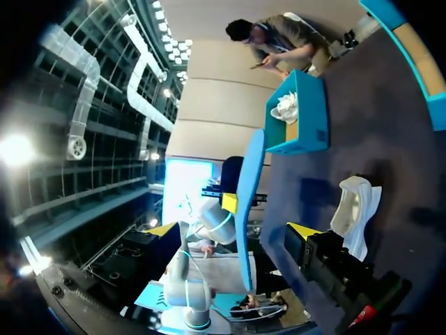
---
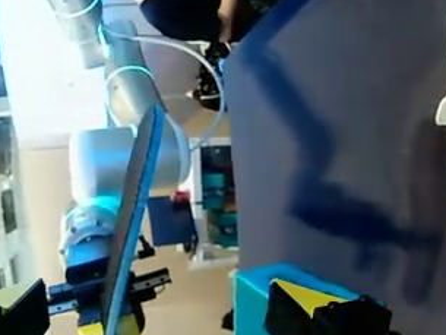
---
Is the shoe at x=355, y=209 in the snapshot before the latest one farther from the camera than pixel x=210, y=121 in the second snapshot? Nope
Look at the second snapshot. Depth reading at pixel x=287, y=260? 755 mm
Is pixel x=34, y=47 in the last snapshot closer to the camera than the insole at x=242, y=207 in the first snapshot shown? Nope
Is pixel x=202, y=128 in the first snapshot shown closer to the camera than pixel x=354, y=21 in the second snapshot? Nope
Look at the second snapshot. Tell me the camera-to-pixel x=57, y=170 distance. 2069 mm
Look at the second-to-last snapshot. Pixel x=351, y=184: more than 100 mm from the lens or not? Yep
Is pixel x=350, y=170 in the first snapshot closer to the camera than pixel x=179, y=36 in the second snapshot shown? Yep
